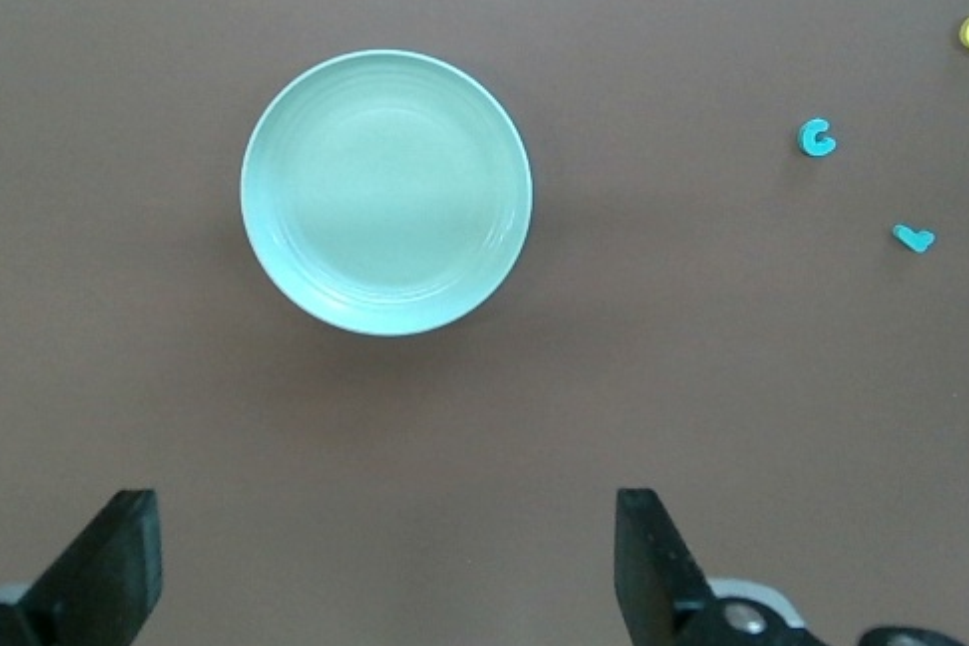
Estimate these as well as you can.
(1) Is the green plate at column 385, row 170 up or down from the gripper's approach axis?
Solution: It's up.
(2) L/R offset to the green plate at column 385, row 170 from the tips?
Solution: 2.7 centimetres left.
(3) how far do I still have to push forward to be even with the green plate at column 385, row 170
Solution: About 38.2 centimetres along the axis.
